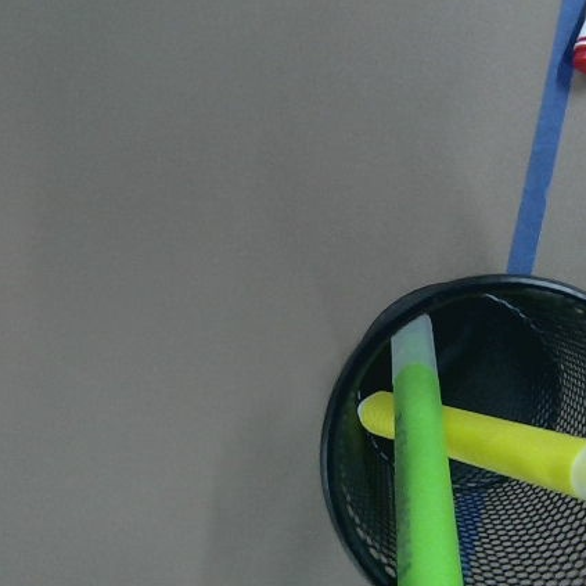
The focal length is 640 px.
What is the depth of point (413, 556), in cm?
13.9
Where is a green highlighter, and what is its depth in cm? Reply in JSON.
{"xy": [428, 567], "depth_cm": 13.6}
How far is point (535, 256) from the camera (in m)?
0.251
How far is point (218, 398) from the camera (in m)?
0.251
